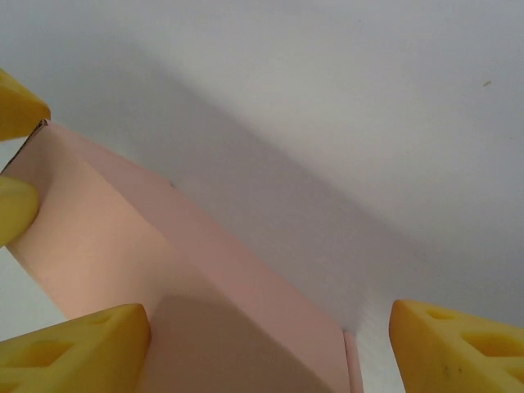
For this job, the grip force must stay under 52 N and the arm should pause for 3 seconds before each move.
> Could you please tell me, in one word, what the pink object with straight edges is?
Box
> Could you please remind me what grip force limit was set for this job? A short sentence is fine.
The grip force must stay under 52 N.
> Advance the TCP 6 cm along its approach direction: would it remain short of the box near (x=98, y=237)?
No.
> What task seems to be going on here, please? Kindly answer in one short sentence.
The gripper seems to be handling a pink box on a pale surface.
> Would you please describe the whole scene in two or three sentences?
A pink box with straight edges lies at an angle across the lower left of the view. Yellow gripper fingers show at the left and along the bottom edge. The surface around it is pale and mostly bare, with a soft shadow beside the box.
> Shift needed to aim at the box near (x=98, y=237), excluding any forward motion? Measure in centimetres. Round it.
6 cm to the left and 1 cm up.
